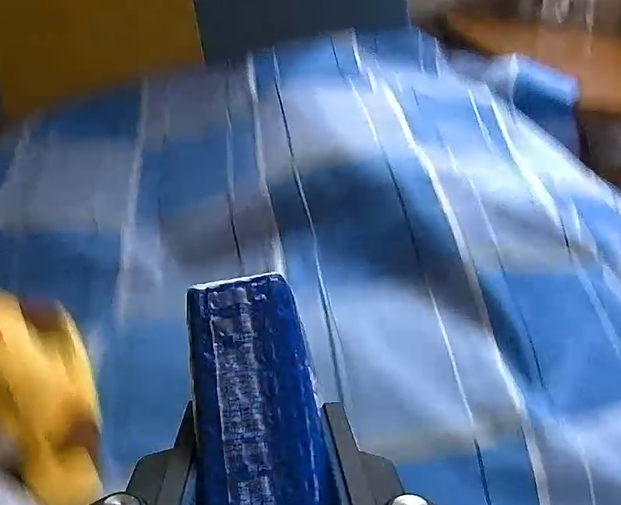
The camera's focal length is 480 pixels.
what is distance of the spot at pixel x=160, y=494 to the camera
Roughly 7.6 cm.
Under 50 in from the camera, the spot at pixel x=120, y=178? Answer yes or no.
Yes.
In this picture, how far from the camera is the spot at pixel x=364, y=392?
Roughly 34.9 cm.
